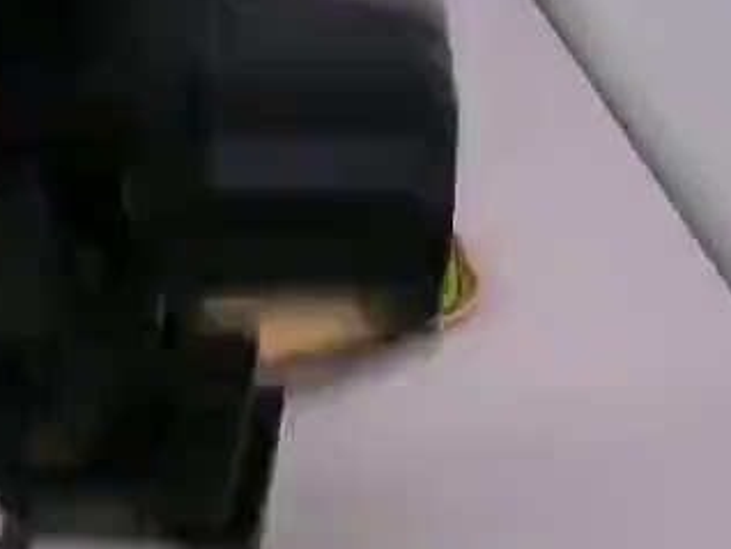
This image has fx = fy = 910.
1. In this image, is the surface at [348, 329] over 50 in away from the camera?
no
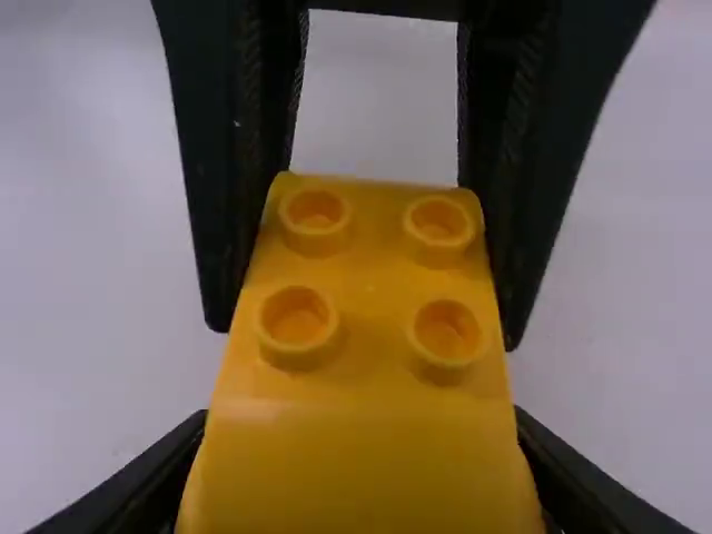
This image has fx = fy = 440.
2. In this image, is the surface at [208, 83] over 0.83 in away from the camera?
yes
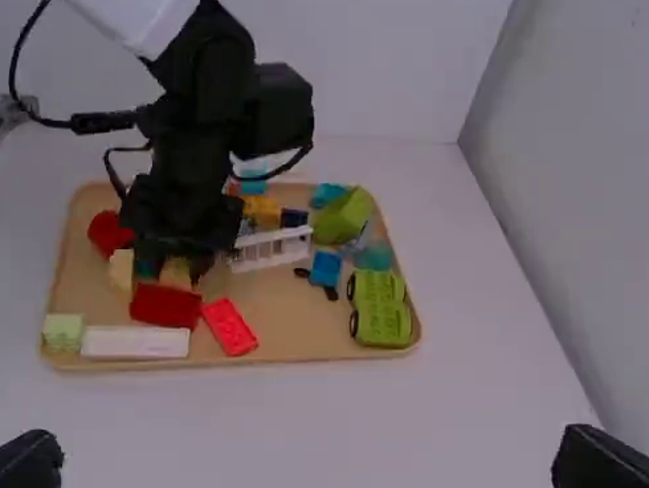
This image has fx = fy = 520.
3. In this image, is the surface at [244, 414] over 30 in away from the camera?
no
